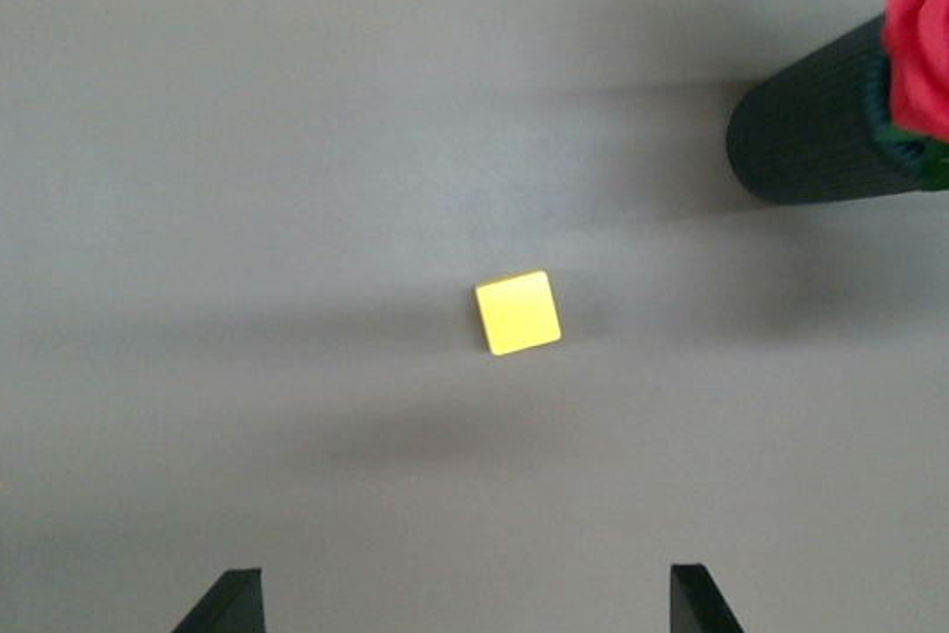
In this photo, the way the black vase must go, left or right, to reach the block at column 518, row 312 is left.
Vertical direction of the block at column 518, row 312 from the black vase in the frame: down
